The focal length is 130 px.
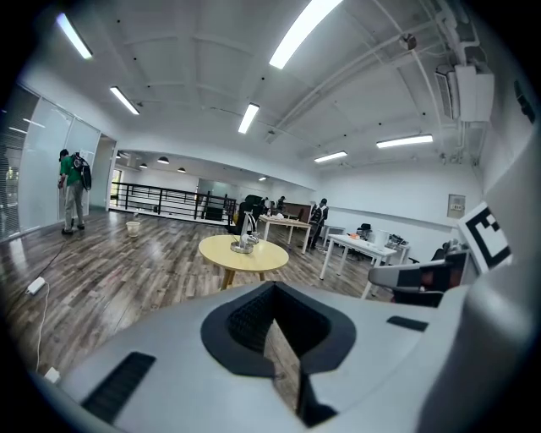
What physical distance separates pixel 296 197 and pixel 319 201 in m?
1.634

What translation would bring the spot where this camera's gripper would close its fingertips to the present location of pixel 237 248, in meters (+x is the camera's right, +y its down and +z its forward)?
(-0.224, 0.129, 0.638)

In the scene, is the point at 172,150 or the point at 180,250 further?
the point at 172,150

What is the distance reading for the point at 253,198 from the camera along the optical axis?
2189 millimetres

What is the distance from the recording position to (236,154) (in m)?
4.102

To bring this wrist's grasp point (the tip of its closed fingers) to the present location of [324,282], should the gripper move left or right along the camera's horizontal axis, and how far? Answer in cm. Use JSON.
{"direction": "right", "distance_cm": 81.0}

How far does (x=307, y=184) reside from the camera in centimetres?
536.1

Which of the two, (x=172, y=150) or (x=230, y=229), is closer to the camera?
(x=230, y=229)

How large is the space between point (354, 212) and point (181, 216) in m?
6.170

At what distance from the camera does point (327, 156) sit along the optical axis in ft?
11.201

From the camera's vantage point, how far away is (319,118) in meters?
2.691

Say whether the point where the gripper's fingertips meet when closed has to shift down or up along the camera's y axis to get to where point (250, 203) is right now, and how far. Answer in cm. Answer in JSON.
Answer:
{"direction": "up", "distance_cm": 31.0}

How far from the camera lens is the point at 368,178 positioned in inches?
141.52

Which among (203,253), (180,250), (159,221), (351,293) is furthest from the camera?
(159,221)

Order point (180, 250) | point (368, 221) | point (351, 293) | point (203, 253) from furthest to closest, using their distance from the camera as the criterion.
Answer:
point (368, 221) > point (180, 250) > point (351, 293) > point (203, 253)

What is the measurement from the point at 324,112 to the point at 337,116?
34.1cm

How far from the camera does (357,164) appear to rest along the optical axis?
12.494 ft

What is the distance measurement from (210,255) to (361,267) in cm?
335.9

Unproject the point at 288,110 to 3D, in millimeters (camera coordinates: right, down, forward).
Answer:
(412, -2804, 2722)

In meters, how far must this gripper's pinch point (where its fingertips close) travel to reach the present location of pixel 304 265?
2.507

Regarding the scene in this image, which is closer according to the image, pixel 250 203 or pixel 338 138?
pixel 250 203

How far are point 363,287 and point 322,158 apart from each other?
3564mm

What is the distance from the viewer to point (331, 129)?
2.921 m

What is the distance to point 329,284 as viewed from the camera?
1.793 meters

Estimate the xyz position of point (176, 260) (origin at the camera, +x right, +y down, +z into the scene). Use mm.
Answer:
(-1423, 619, 1572)

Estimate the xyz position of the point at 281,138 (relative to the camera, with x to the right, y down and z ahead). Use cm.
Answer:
(32.1, -281.6, 405.5)

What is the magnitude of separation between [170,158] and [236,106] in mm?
3546
